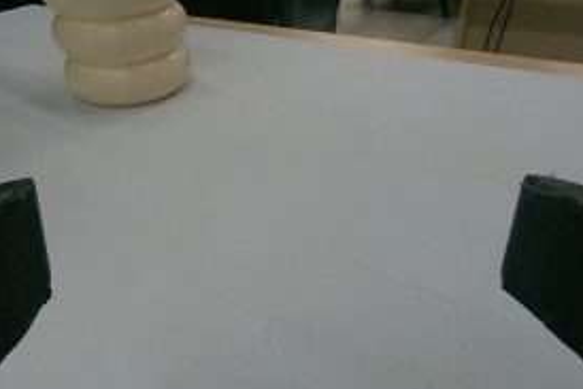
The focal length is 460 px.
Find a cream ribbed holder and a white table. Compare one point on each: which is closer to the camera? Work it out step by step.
Cream ribbed holder: pixel (115, 28), depth: about 32.1 cm
White table: pixel (303, 160), depth: about 27.9 cm
Depths: 27.9 < 32.1
Closer: white table
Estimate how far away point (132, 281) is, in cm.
20.3
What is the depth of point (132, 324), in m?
0.18
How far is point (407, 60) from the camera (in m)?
0.41
